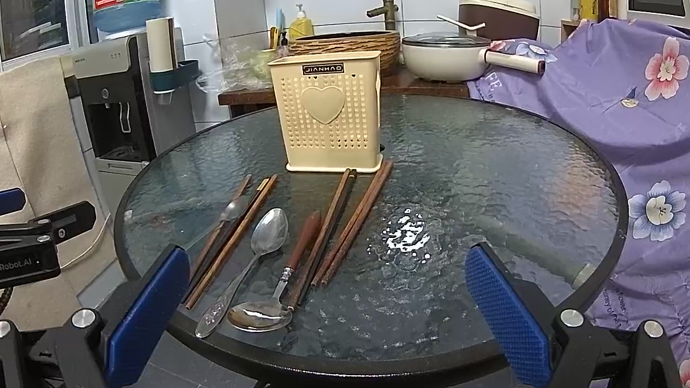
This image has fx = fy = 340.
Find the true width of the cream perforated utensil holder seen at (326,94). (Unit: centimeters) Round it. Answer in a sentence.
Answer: I'd say 13 centimeters.
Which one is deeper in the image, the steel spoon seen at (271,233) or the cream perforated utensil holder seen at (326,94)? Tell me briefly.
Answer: Farther: the cream perforated utensil holder
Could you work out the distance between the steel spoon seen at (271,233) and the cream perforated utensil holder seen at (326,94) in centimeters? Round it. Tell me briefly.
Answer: approx 19 centimeters
